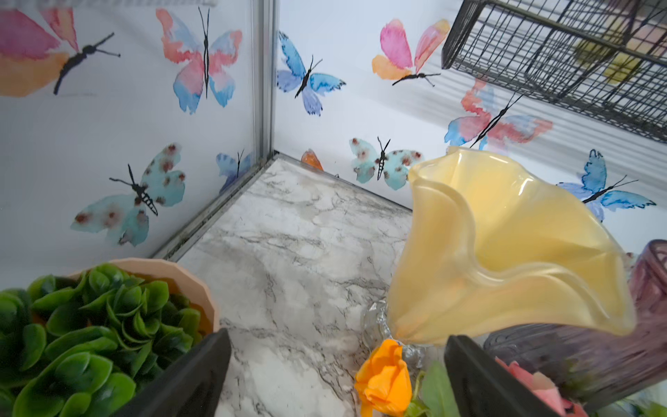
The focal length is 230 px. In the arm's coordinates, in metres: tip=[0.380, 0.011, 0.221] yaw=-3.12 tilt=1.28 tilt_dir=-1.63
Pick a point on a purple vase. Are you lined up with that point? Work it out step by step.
Purple vase: at (601, 367)
Spot straight below the gripper: below the picture
Error right in the picture ≈ 0.271 m
Error up in the picture ≈ 0.026 m
Picture right, in the arm's axes = (cos(yaw), sin(yaw)) = (cos(-3.12), sin(-3.12)) = (-1.000, -0.022)
Picture up, in the arm's axes = (-sin(yaw), cos(yaw)) = (0.022, -1.000)
Move = error right * picture right + error up * picture up = 0.271 * (-1.000, -0.022) + 0.026 * (0.022, -1.000) = (-0.270, -0.032) m
Goal = tip + move = (0.380, 0.011) + (-0.270, -0.032) = (0.110, -0.021) m
Length of the move = sqrt((-0.270)^2 + (-0.032)^2) = 0.272 m
Lined up (within 0.02 m)? 0.272 >= 0.02, so no
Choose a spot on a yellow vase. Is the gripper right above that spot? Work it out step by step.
Yellow vase: at (510, 256)
Spot straight below the gripper: below the picture
Error right in the picture ≈ 0.164 m
Error up in the picture ≈ 0.087 m
Picture right, in the arm's axes = (cos(yaw), sin(yaw)) = (cos(-3.12), sin(-3.12)) = (-1.000, -0.022)
Picture up, in the arm's axes = (-sin(yaw), cos(yaw)) = (0.022, -1.000)
Move = error right * picture right + error up * picture up = 0.164 * (-1.000, -0.022) + 0.087 * (0.022, -1.000) = (-0.162, -0.091) m
Goal = tip + move = (0.380, 0.011) + (-0.162, -0.091) = (0.218, -0.080) m
Length of the move = sqrt((-0.162)^2 + (-0.091)^2) = 0.186 m
Lined up (within 0.02 m)? 0.186 >= 0.02, so no
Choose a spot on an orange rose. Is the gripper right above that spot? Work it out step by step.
Orange rose: at (383, 385)
Spot straight below the gripper: below the picture
Error right in the picture ≈ 0.086 m
Error up in the picture ≈ 0.020 m
Picture right, in the arm's axes = (cos(yaw), sin(yaw)) = (cos(-3.12), sin(-3.12)) = (-1.000, -0.022)
Picture up, in the arm's axes = (-sin(yaw), cos(yaw)) = (0.022, -1.000)
Move = error right * picture right + error up * picture up = 0.086 * (-1.000, -0.022) + 0.020 * (0.022, -1.000) = (-0.086, -0.022) m
Goal = tip + move = (0.380, 0.011) + (-0.086, -0.022) = (0.294, -0.011) m
Length of the move = sqrt((-0.086)^2 + (-0.022)^2) = 0.089 m
Lined up (within 0.02 m)? 0.089 >= 0.02, so no
